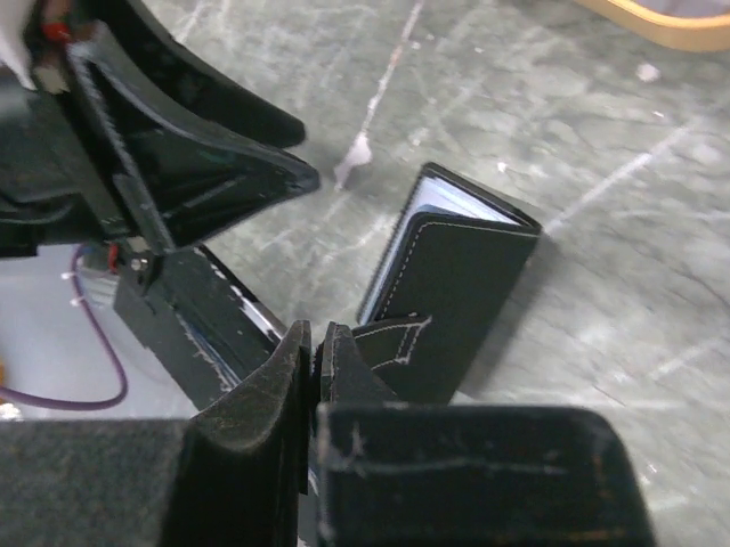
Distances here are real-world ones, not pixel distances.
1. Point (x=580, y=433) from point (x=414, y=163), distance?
9.7 inches
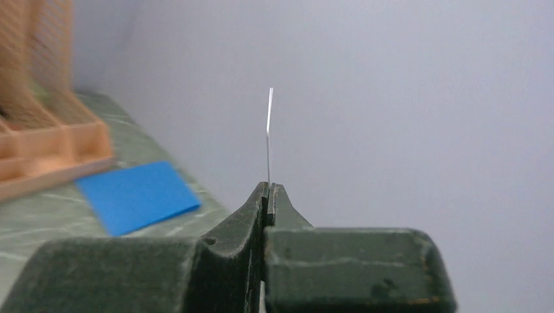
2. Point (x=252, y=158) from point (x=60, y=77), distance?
18.5 inches
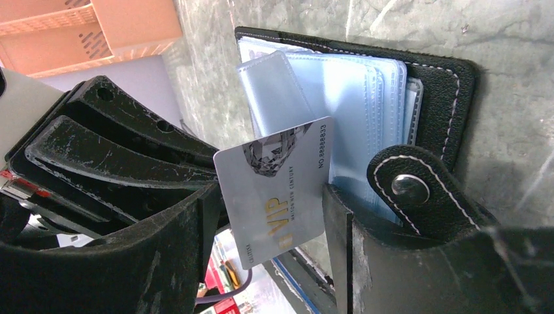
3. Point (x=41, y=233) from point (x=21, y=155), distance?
4.0 inches
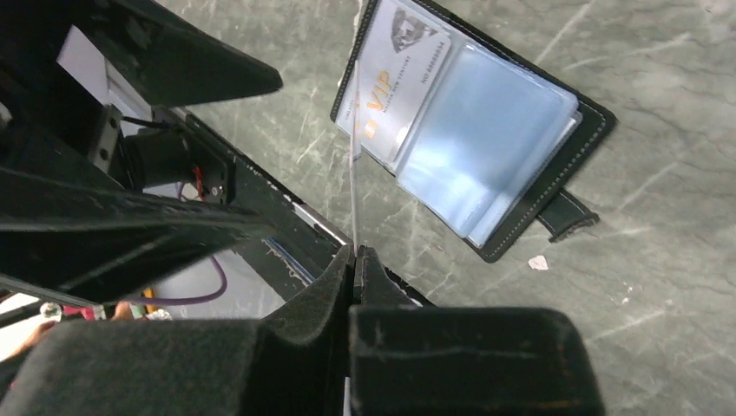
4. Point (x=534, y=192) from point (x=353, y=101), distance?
5.2 inches
